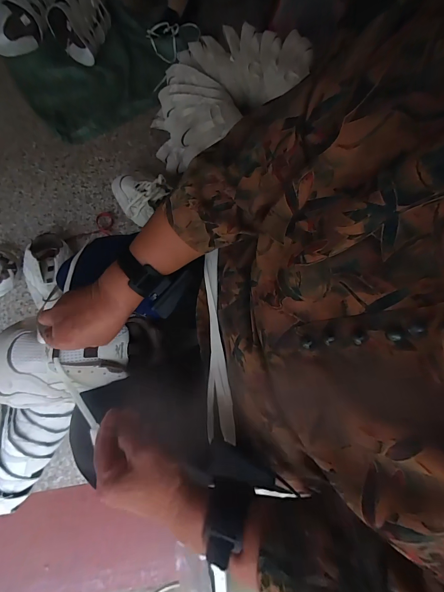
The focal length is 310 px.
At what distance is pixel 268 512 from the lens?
13.16 inches

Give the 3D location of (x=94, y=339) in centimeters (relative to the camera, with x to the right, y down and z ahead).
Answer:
(-15.8, 5.1, 37.6)

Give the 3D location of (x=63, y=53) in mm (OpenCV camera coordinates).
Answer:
(-606, -924, 1027)

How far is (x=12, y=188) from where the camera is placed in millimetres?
944

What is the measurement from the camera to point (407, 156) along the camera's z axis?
0.541 feet

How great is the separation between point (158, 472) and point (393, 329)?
259 mm

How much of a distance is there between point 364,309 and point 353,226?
0.07 m

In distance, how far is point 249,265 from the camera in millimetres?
381

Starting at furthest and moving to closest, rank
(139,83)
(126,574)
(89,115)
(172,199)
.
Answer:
(139,83), (89,115), (126,574), (172,199)

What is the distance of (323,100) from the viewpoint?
0.20 m

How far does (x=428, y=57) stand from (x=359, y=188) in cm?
7.2

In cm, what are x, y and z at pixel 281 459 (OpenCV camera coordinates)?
(6.8, 18.5, 38.6)

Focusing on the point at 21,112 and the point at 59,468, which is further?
the point at 21,112

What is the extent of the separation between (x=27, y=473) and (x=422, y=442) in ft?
2.73

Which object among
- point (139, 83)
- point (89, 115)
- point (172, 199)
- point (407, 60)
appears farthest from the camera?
point (139, 83)

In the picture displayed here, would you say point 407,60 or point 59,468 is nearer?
point 407,60

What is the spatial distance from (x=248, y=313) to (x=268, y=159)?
0.17m

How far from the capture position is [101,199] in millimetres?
938

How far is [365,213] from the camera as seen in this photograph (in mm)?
186

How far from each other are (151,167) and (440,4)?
2.979 feet

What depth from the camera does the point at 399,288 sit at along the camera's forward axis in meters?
0.20

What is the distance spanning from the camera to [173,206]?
1.058 feet

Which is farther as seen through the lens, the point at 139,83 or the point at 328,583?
the point at 139,83
